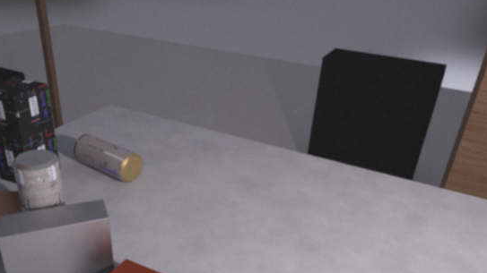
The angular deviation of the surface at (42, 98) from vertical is 0 deg.
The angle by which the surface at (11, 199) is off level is 0 deg.
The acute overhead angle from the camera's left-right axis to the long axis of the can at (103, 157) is 34 deg.
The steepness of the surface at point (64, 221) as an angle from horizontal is 2 deg.
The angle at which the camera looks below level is 24 deg.
